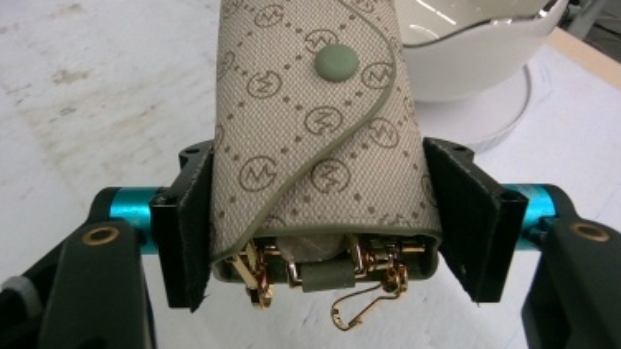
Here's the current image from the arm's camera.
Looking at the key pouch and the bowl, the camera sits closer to the key pouch.
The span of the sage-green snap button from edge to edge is 0.4 in.
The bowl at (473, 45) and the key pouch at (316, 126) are 4.6 in apart.
